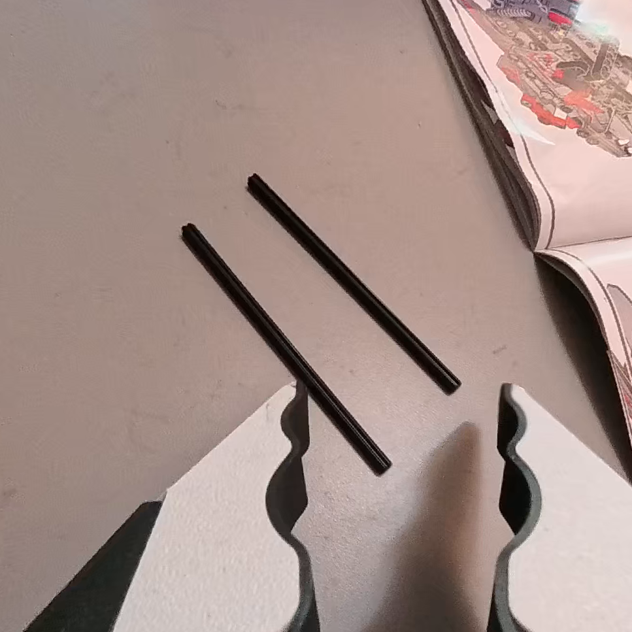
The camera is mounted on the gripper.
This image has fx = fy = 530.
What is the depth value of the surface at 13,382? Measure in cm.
15.1 centimeters
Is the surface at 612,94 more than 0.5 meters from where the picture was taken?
No
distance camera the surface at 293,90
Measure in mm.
217 millimeters
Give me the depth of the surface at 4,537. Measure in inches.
5.2 inches
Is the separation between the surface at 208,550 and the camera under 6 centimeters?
No
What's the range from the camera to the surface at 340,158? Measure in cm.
20.5 centimeters
